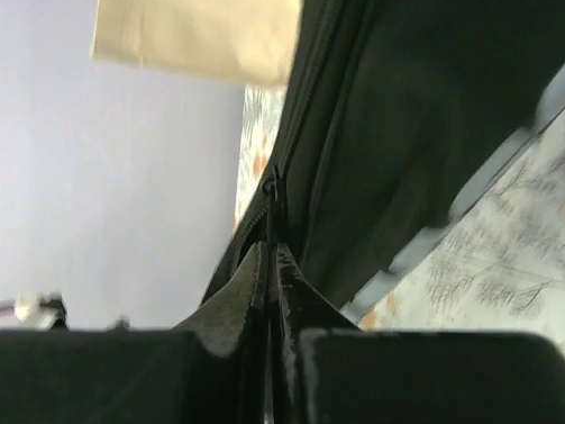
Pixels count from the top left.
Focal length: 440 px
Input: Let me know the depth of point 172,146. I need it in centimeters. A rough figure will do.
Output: 86 cm
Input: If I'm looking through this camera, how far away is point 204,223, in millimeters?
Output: 914 mm
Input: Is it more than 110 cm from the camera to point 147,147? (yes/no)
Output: no
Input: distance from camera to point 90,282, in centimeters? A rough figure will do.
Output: 86 cm
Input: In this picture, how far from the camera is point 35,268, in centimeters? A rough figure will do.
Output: 82 cm
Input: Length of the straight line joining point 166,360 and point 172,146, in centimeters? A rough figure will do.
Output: 87 cm
